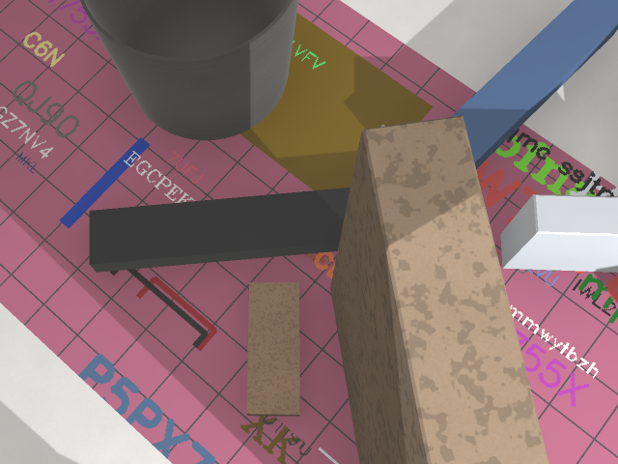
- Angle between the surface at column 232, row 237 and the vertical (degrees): 90
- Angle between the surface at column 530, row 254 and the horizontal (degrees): 90
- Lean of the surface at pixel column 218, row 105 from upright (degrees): 4
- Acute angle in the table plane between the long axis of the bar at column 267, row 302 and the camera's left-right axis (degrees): 90
